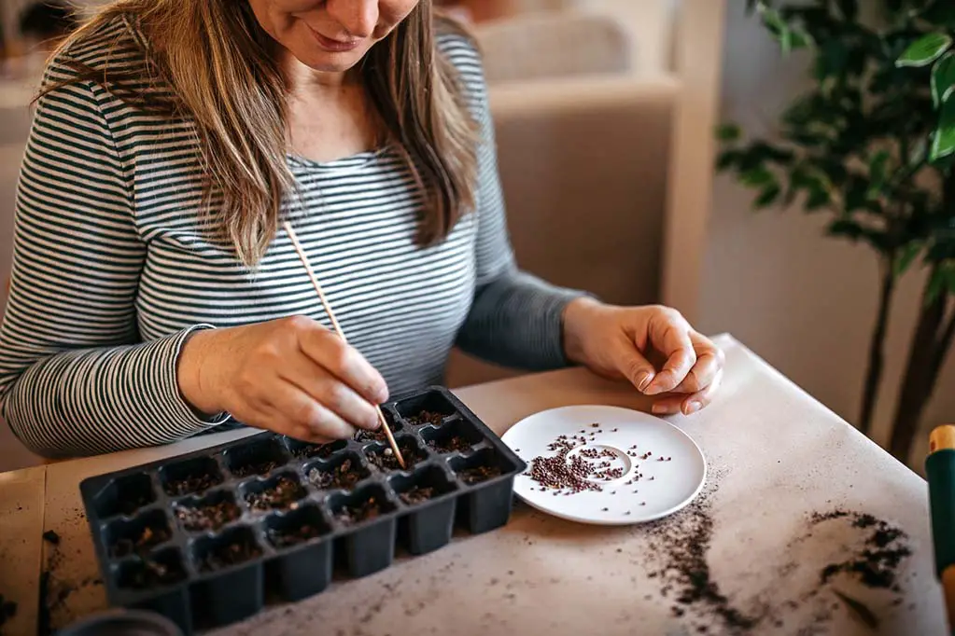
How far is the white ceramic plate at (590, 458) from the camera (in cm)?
89.5
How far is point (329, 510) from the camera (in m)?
0.753
